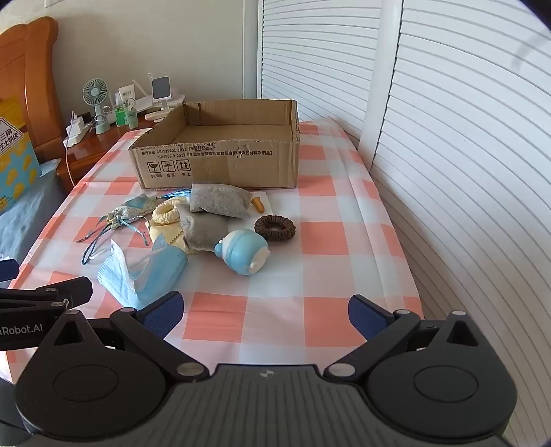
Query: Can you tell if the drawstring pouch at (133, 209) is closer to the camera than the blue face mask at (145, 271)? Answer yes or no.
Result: no
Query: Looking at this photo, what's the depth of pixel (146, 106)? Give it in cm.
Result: ~80.6 centimeters
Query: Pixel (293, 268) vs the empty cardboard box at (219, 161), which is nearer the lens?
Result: pixel (293, 268)
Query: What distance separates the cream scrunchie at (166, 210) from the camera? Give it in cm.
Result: ~33.4 centimeters
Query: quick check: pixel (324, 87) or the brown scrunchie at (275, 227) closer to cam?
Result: the brown scrunchie at (275, 227)
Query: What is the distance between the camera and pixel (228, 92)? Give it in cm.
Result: ~102.8 centimeters
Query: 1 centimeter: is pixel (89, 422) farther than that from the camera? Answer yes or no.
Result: yes
